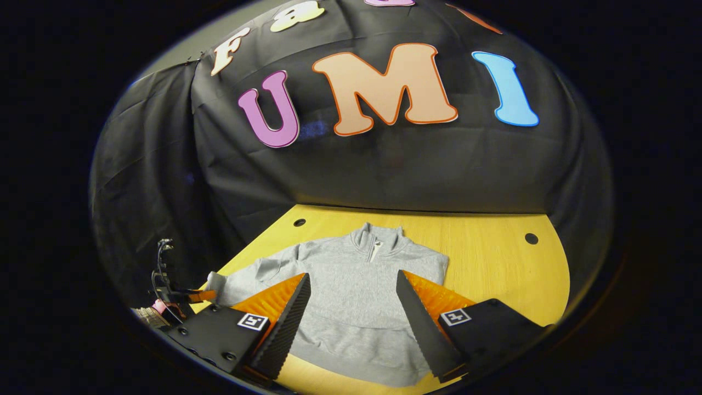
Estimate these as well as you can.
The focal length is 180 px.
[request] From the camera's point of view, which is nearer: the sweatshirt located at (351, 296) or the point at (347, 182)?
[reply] The sweatshirt located at (351, 296) is closest.
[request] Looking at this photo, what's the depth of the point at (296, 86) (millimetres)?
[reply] 445 mm, roughly.
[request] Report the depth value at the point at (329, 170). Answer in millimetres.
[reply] Maybe 602 mm.
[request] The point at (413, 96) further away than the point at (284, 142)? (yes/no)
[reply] no
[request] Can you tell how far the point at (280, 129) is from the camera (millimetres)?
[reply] Approximately 541 mm.
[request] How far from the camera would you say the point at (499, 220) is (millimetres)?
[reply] Approximately 435 mm.
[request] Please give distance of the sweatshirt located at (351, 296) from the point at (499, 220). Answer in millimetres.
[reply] ~534 mm
